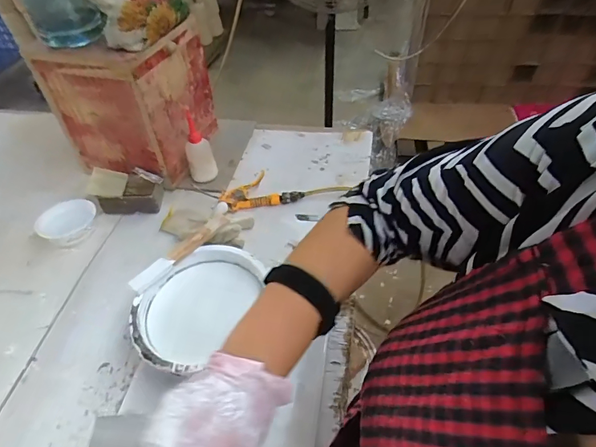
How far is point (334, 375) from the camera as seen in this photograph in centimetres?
62.6

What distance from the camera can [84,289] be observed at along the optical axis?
2.461 ft

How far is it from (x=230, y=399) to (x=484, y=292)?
189 mm

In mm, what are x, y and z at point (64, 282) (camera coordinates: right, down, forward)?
(-446, 113, 762)

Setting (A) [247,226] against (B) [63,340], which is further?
(A) [247,226]

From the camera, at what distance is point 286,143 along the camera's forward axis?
3.454ft

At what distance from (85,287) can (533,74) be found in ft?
7.10

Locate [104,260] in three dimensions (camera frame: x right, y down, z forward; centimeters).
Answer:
(-38.4, 7.4, 78.9)

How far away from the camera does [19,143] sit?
1.06 metres

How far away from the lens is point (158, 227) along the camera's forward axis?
0.87m

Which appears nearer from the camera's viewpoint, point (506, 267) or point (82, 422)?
point (506, 267)

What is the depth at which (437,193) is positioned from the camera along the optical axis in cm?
30.8

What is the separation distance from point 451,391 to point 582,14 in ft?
6.67

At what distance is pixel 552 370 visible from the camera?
196mm

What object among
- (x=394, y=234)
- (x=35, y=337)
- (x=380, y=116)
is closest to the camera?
(x=394, y=234)

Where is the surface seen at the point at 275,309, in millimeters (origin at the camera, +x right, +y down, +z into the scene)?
(-19, 74, 342)

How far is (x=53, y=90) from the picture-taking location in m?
0.82

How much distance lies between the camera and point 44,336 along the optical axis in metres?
0.69

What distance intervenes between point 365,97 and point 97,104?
1725 millimetres

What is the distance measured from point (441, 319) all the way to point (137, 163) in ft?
2.65

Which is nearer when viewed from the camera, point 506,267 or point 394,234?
point 506,267

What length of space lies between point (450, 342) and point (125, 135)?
31.59 inches

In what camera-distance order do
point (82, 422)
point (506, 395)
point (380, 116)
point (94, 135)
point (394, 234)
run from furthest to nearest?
point (380, 116)
point (94, 135)
point (82, 422)
point (394, 234)
point (506, 395)
